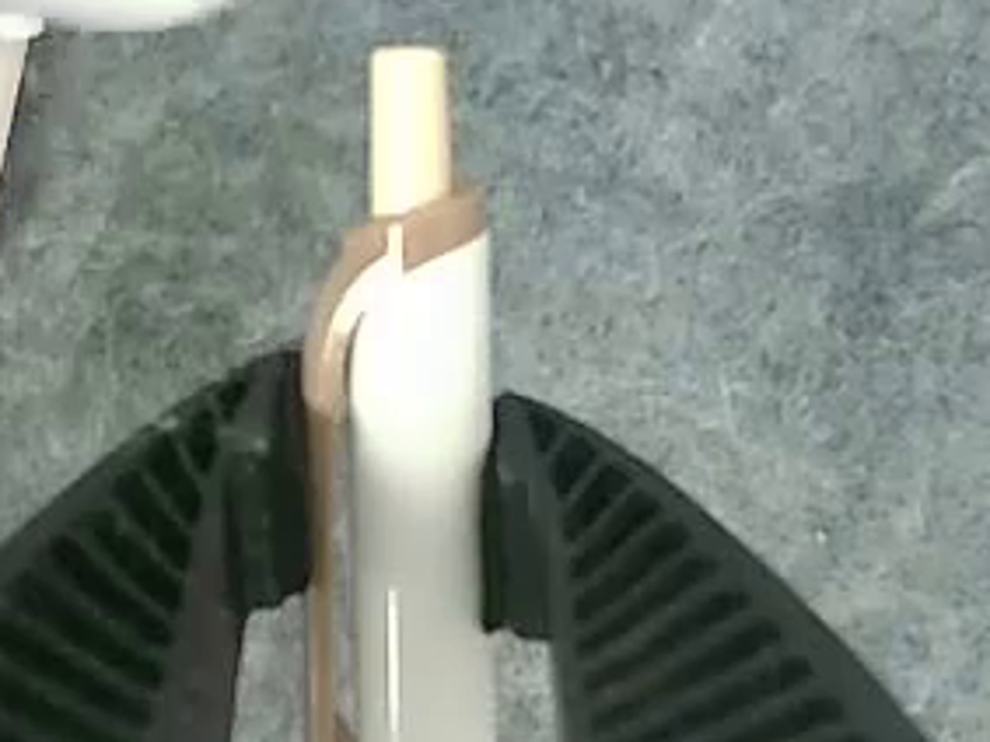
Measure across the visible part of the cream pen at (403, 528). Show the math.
Actual size ≈ 1.3 cm
Endpoints: (314, 529), (479, 528)
Apparent size = √((479 - 314)² + (529 - 528)²) = 165 px
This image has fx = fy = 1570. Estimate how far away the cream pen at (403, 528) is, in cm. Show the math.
Depth = focal length · actual size / apparent size = 1570 · 1.3 / 165 = 12.4 cm
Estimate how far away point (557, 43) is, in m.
0.227
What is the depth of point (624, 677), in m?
0.100
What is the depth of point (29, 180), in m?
0.224
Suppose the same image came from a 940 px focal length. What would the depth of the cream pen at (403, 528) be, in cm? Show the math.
Depth = focal length · actual size / apparent size = 940 · 1.3 / 165 = 7.4 cm
